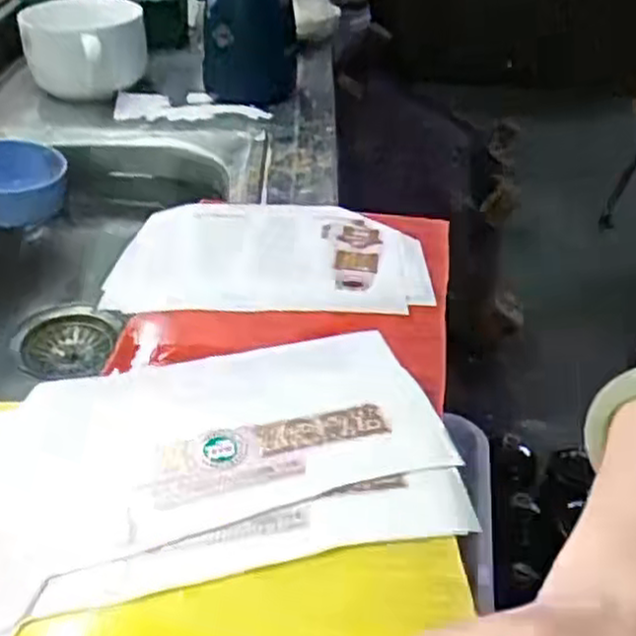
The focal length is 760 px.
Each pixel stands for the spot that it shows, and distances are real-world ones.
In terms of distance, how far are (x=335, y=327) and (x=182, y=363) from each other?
0.110m

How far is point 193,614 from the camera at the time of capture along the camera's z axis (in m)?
0.342

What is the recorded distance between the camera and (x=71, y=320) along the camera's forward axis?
686 millimetres

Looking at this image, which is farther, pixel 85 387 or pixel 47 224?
pixel 47 224

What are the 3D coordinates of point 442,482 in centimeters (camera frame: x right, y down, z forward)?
(6.5, 8.7, 40.7)

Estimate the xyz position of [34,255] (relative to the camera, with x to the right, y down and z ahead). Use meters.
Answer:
(-0.286, -0.063, 0.759)

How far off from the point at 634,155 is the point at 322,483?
2626mm

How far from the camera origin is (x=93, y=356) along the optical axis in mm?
669

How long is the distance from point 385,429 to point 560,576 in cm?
21.0

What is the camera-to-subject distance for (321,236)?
0.618 meters

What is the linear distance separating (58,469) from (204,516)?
0.086 m

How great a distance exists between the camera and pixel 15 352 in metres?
0.656

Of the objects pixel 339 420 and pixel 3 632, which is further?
pixel 339 420

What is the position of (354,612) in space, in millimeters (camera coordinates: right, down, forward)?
(16, 133, 348)

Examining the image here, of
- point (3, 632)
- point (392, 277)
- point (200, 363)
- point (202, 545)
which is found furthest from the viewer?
point (392, 277)

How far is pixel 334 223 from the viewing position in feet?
2.066

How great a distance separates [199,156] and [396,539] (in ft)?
1.747

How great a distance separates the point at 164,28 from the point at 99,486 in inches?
35.06

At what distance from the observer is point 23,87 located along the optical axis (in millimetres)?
913

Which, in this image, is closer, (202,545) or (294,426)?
(202,545)

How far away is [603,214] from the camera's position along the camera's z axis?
225.9 cm

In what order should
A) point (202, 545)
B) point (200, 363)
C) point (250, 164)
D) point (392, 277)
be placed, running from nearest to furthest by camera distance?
point (202, 545), point (200, 363), point (392, 277), point (250, 164)

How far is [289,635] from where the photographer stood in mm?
337
